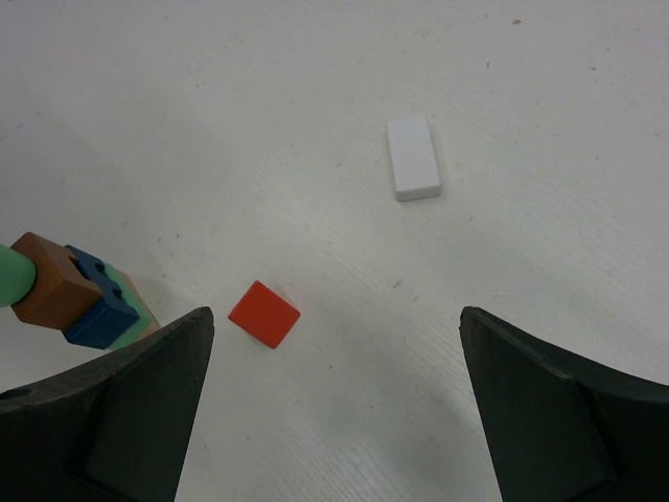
Relative to the gripper's fingertips, the closer of the white block located at (412, 152) and the red square block located at (263, 314) is the red square block.
The red square block located at (263, 314), when compared with the green cylinder located at (17, 269) in the photo, sits on the right.
The green cylinder located at (17, 269) is the target; the vertical direction the white block located at (412, 152) needs to travel in the image is down.
